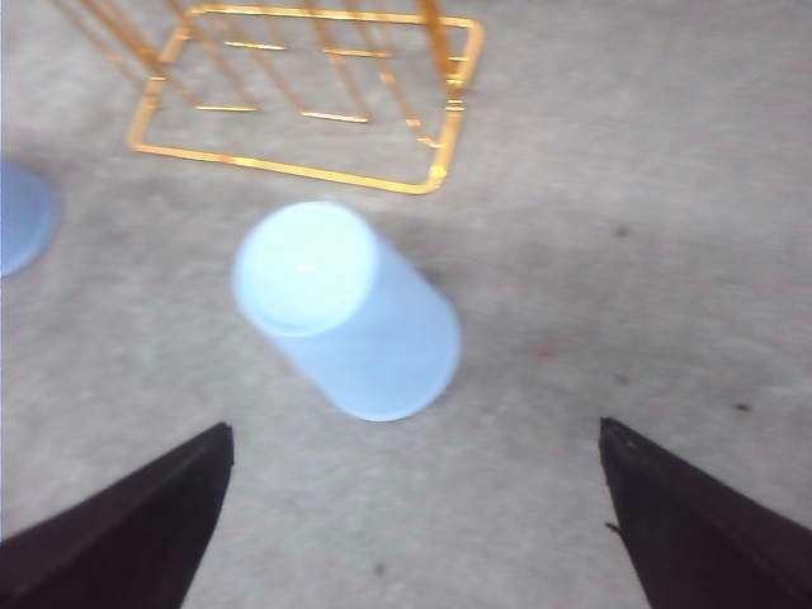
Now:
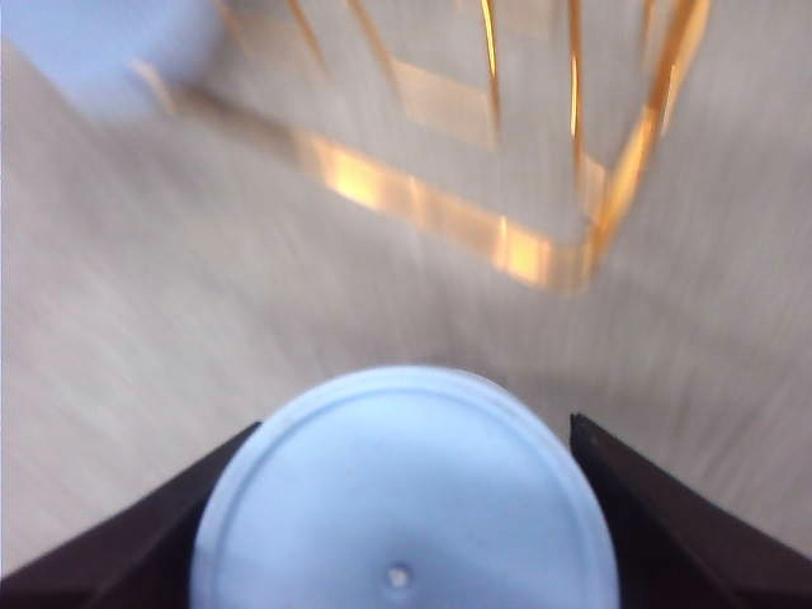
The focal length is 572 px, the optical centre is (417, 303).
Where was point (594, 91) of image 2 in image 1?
[426, 71]
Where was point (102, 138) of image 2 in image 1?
[104, 174]
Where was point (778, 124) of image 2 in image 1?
[540, 64]
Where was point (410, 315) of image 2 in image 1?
hidden
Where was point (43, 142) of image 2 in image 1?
[62, 186]
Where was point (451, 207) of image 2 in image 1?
[348, 159]
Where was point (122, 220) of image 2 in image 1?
[126, 221]
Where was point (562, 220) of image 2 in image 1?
[420, 149]
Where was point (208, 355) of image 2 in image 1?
[201, 290]
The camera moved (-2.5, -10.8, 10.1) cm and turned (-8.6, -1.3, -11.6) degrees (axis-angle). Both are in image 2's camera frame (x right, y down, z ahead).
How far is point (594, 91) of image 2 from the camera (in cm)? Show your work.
Same point in image 1: (426, 71)
Lens distortion: small
Corrected for the turn = (426, 71) rotated by (8.6, 1.3, 11.6) degrees = (499, -28)
Disparity in y = -28 - 91 = -119 px
Pixels from centre = -28 - 303 = -331 px
Depth = (focal length * move down - pixels from centre * move ahead) / disparity = (572 * (-10.8) - (-331) * 10.1) / (-119) = (-6177.6 - (-3343.1)) / (-119) = -2834.5 / (-119) = 23.8 cm
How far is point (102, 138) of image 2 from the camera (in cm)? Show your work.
Same point in image 1: (104, 174)
Lens distortion: small
Corrected for the turn = (104, 174) rotated by (8.6, 1.3, 11.6) degrees = (146, 19)
Disparity in y = 19 - 138 = -119 px
Pixels from centre = 19 - 303 = -284 px
Depth = (focal length * move down - pixels from centre * move ahead) / disparity = (572 * (-10.8) - (-284) * 10.1) / (-119) = (-6177.6 - (-2868.4)) / (-119) = -3309.2 / (-119) = 27.8 cm
